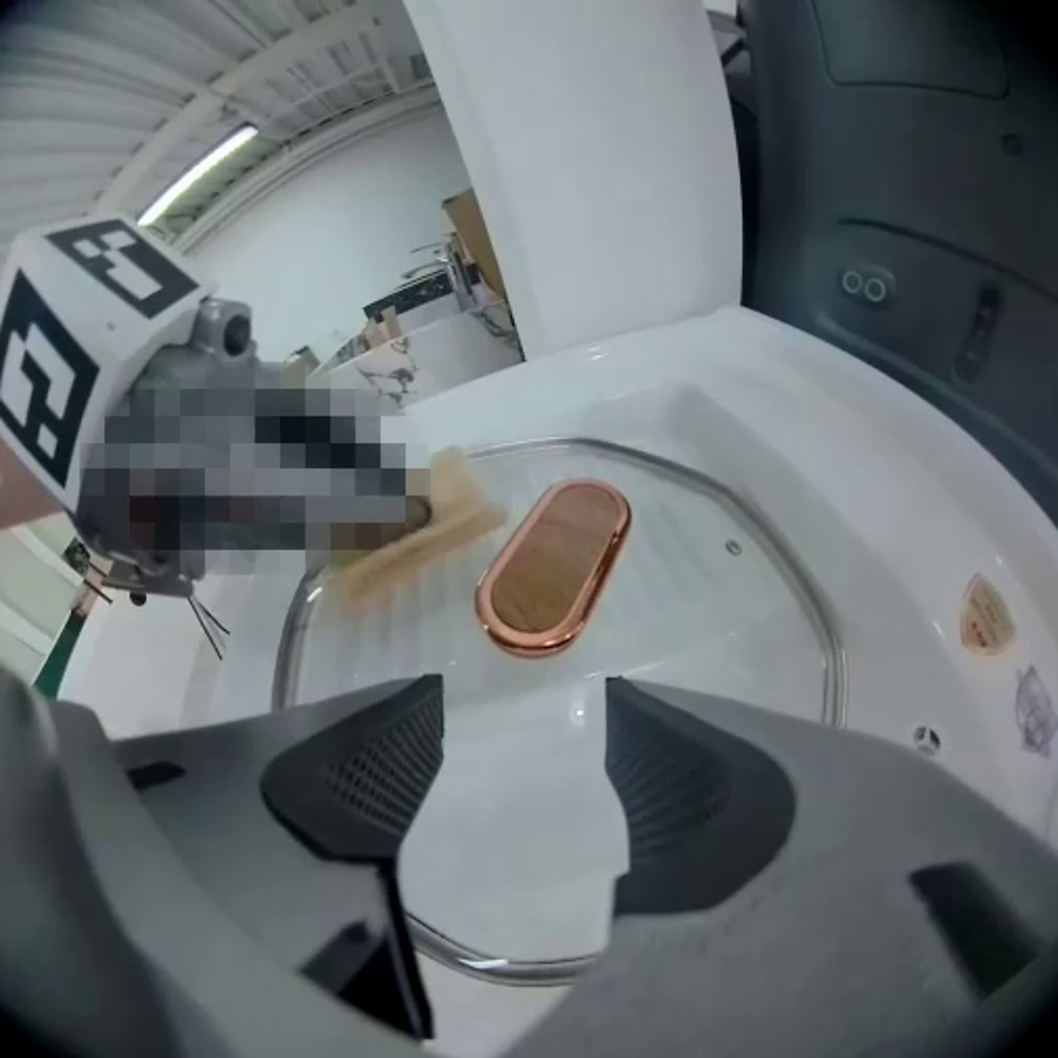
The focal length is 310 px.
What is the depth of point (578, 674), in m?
0.158
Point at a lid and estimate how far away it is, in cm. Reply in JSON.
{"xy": [747, 588], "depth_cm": 16.6}
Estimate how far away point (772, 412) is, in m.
0.177
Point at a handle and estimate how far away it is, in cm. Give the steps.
Location: (555, 565)
Endpoints: (507, 542), (601, 589)
Size in the image = √((601 − 507)² + (589 − 542)²) = 105 px
Real size ≈ 3.5 cm
Distance = focal length × real size / size in the image = 310 × 3.5 / 105 = 10.3 cm
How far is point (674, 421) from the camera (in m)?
0.246
